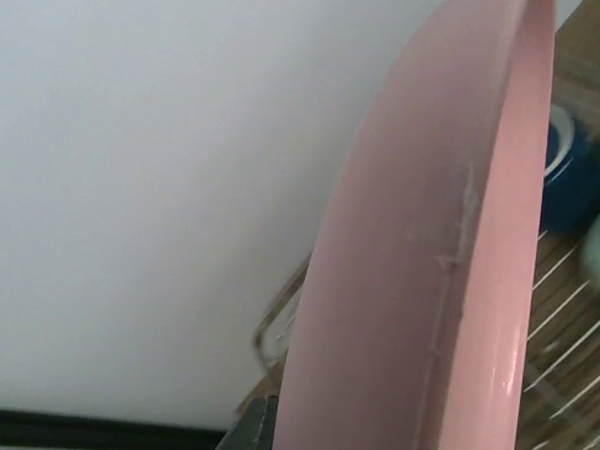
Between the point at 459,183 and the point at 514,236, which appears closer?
the point at 459,183

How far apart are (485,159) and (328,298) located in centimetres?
2.8

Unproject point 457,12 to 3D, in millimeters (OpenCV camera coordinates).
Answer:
(28, -37, 85)

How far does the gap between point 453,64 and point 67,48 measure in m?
0.346

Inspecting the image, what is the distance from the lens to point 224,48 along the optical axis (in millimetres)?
393

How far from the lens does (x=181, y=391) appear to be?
2.029ft

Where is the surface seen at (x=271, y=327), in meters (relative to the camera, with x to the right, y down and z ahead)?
(-0.036, 0.129, 0.599)

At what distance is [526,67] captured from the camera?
15.0 cm

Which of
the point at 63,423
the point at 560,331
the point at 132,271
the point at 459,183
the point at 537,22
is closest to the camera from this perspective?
the point at 459,183

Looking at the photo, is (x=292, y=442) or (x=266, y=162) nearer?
(x=292, y=442)

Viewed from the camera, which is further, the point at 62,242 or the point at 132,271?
the point at 132,271

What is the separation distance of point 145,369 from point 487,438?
0.472 metres

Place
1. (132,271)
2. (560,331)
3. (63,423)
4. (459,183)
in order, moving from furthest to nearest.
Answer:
(63,423)
(132,271)
(560,331)
(459,183)

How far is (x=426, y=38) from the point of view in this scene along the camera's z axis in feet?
0.278

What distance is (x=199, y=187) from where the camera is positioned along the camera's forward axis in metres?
0.457

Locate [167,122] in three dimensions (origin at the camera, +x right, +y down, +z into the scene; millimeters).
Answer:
(-110, -85, 408)

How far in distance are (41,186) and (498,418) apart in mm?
373

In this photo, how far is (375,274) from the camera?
6.2 cm

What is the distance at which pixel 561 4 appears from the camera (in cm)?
51.5

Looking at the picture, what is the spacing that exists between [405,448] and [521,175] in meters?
0.151

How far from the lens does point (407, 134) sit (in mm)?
70

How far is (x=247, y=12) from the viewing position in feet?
1.264

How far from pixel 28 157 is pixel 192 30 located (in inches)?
6.32
